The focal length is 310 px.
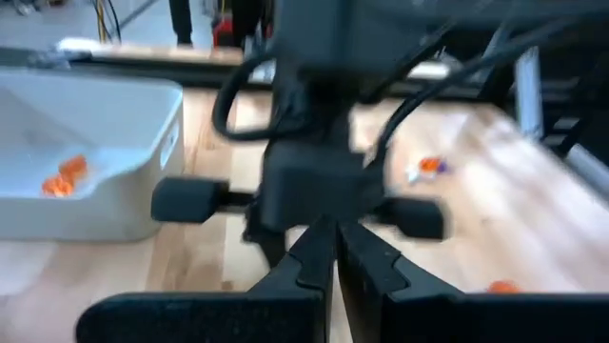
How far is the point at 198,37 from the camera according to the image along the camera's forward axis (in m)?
2.704

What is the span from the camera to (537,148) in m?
0.458

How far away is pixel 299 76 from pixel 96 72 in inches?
17.13

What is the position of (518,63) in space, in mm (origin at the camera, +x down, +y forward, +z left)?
(-181, 499, -345)

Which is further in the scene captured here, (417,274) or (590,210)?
(590,210)

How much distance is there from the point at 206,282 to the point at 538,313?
0.236 metres

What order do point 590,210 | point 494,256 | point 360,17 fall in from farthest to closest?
point 590,210, point 494,256, point 360,17

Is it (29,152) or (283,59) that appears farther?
(29,152)

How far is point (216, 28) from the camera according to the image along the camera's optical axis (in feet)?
7.762

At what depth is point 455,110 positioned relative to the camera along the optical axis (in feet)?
1.717

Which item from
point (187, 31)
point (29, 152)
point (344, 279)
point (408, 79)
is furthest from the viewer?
point (187, 31)

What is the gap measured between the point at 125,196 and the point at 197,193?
72mm

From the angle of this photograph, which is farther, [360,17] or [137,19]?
[137,19]

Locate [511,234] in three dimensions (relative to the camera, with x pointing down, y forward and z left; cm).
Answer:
(6.2, 31.4, -21.0)

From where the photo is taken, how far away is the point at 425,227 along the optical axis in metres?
0.193

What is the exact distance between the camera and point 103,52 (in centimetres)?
48.9

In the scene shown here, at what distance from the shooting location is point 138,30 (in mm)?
2854

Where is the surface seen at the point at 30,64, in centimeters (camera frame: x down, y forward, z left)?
(-15.5, 43.0, 38.9)

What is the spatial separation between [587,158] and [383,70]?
743 mm

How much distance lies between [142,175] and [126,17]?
359.8 cm

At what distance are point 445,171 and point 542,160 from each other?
0.167 metres

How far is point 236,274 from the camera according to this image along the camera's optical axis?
0.245 metres

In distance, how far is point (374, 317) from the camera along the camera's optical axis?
66 mm
